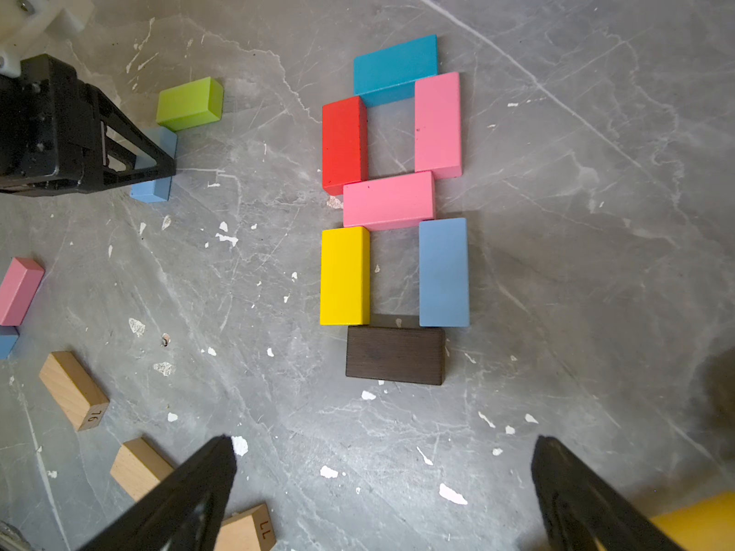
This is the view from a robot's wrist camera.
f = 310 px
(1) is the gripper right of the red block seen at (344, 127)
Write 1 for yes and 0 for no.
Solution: 1
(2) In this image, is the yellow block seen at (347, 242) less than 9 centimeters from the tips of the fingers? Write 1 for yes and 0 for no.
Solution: 0
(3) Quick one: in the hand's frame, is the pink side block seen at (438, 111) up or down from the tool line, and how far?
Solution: Up 8.7 centimeters.
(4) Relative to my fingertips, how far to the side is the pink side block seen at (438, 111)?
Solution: Right 3.8 centimeters.
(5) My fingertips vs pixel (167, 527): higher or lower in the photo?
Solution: Higher.
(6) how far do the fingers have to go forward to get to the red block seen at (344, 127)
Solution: 17.4 centimeters.
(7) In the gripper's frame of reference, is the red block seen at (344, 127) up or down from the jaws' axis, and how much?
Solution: Up 7.8 centimeters.
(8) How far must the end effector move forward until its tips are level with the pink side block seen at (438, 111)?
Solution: 15.8 centimeters.
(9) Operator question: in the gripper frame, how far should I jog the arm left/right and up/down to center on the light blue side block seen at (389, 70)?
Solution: Right 0.7 centimeters / up 11.1 centimeters.
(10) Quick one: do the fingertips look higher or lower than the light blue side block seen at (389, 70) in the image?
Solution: Lower.
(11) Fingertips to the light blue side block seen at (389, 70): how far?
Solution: 21.7 centimeters.
